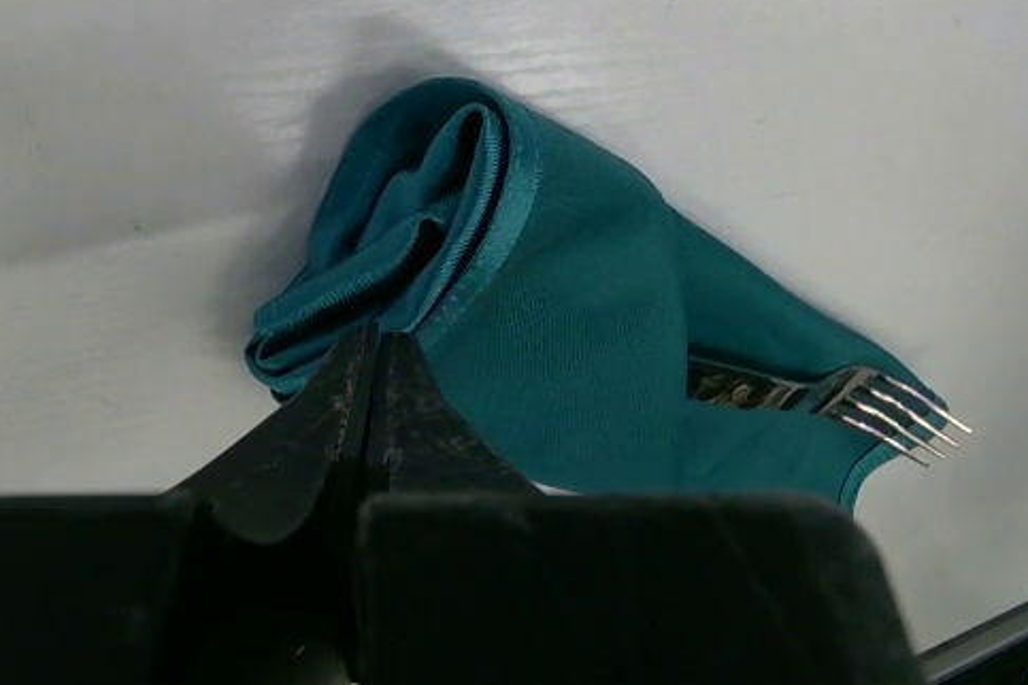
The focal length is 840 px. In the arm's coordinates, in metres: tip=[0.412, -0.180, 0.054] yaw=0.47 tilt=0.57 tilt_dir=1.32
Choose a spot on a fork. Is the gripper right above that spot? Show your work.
Fork: at (863, 398)
Where the gripper would land: (340, 287)
Error right in the picture ≈ 0.186 m
Error up in the picture ≈ -0.090 m
Picture right, in the arm's axes = (cos(yaw), sin(yaw)) = (cos(0.47), sin(0.47)) = (0.892, 0.453)
Picture up, in the arm's axes = (-sin(yaw), cos(yaw)) = (-0.453, 0.892)
Move = error right × picture right + error up × picture up = 0.186 × (0.892, 0.453) + (-0.090) × (-0.453, 0.892) = (0.207, 0.004) m
Target = tip + move = (0.412, -0.180) + (0.207, 0.004) = (0.619, -0.176) m
Length of the move = √(0.207² + 0.004²) = 0.207 m
Lined up (within 0.02 m)? 0.207 ≥ 0.02, so no
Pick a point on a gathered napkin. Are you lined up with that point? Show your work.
Gathered napkin: at (479, 230)
Where the gripper would land: (340, 287)
Error right in the picture ≈ 0.023 m
Error up in the picture ≈ 0.015 m
Picture right, in the arm's axes = (cos(yaw), sin(yaw)) = (cos(0.47), sin(0.47)) = (0.892, 0.453)
Picture up, in the arm's axes = (-sin(yaw), cos(yaw)) = (-0.453, 0.892)
Move = error right × picture right + error up × picture up = 0.023 × (0.892, 0.453) + 0.015 × (-0.453, 0.892) = (0.014, 0.024) m
Target = tip + move = (0.412, -0.180) + (0.014, 0.024) = (0.426, -0.156) m
Length of the move = √(0.014² + 0.024²) = 0.028 m
Lined up (within 0.02 m)? 0.028 ≥ 0.02, so no
